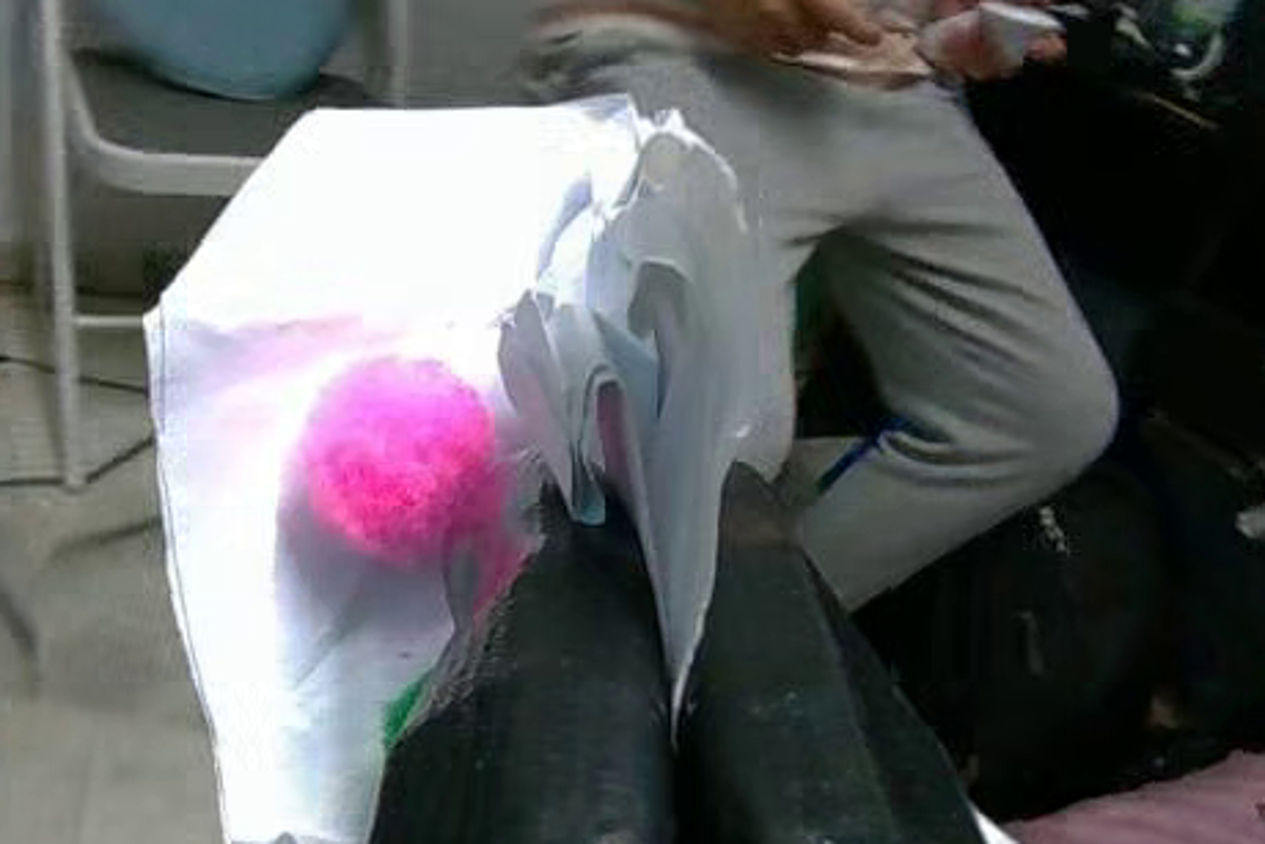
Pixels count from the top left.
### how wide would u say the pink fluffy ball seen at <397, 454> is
0.022 m.

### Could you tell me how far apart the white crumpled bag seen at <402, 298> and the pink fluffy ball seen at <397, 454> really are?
0.018 m.

